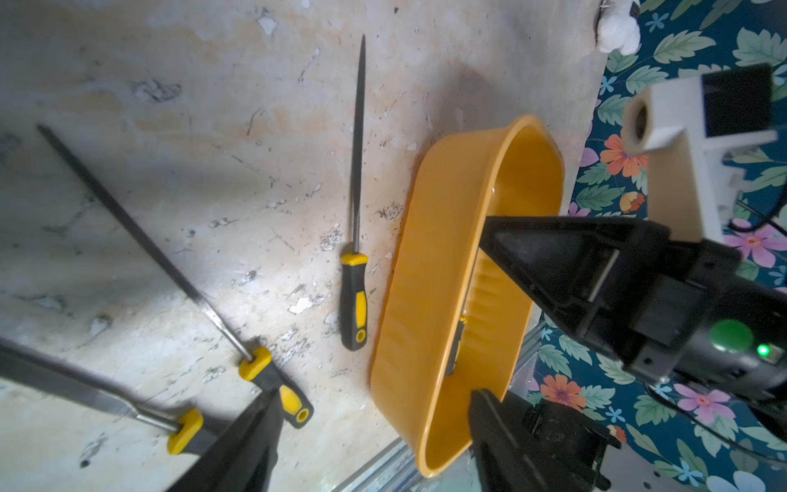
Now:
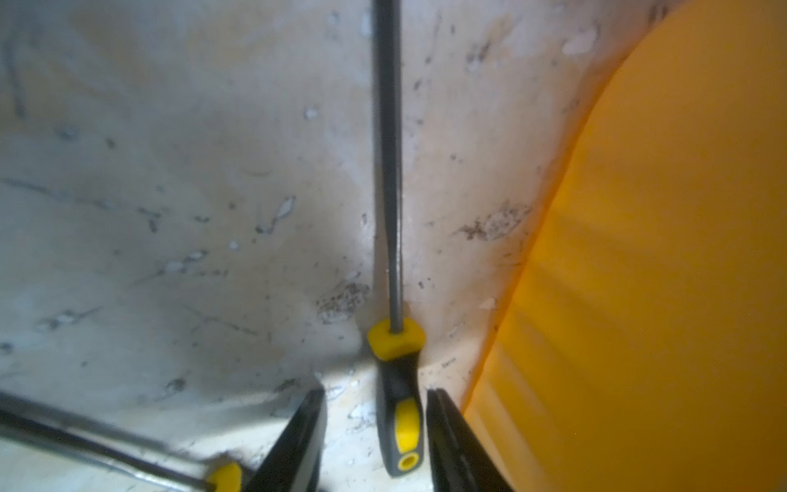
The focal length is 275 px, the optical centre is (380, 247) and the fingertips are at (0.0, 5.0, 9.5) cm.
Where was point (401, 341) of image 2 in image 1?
[355, 261]
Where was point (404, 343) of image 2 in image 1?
[357, 262]
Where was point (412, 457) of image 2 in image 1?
[362, 332]
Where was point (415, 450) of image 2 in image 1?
[363, 328]
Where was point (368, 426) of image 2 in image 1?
[332, 333]
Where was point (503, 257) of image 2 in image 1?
[394, 230]
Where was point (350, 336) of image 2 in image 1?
[332, 261]
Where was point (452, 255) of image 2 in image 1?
[374, 224]
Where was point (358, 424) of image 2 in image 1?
[328, 330]
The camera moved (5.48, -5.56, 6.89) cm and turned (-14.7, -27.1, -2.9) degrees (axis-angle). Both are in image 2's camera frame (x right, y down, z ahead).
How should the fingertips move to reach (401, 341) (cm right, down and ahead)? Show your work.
Same point in image 1: (355, 261)
Lens distortion: small
Corrected for the turn = (355, 261) rotated by (14.7, 27.1, 2.9) degrees = (493, 189)
Disparity in y = 189 - 341 = -152 px
Pixels from centre = 189 - 247 = -58 px
Depth = (focal length * move down - pixels from centre * move ahead) / disparity = (275 * (-5.56) - (-58) * 6.89) / (-152) = (-1529 - (-399.62)) / (-152) = -1129.38 / (-152) = 7.4 cm
Right of the camera = (x - centre x) * depth / focal length = (401 - 380) * 7.4 / 275 = 0.6 cm
Down from the camera = (y - centre y) * depth / focal length = (341 - 247) * 7.4 / 275 = 2.5 cm
Offset = (right, down, depth) - fingertips = (0.6, 2.5, 7.4) - (0.0, 5.0, 9.5) = (0.6, -2.5, -2.1) cm
Between the fingers? no
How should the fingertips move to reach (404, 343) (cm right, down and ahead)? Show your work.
Same point in image 1: (357, 262)
Lens distortion: small
Corrected for the turn = (357, 262) rotated by (14.7, 27.1, 2.9) degrees = (496, 190)
Disparity in y = 190 - 343 = -153 px
Pixels from centre = 190 - 247 = -57 px
Depth = (focal length * move down - pixels from centre * move ahead) / disparity = (275 * (-5.56) - (-57) * 6.89) / (-153) = (-1529 - (-392.73)) / (-153) = -1136.27 / (-153) = 7.4 cm
Right of the camera: about 0.7 cm
Down from the camera: about 2.4 cm
Offset = (right, down, depth) - fingertips = (0.7, 2.4, 7.4) - (0.0, 5.0, 9.5) = (0.7, -2.6, -2.1) cm
Between the fingers? no
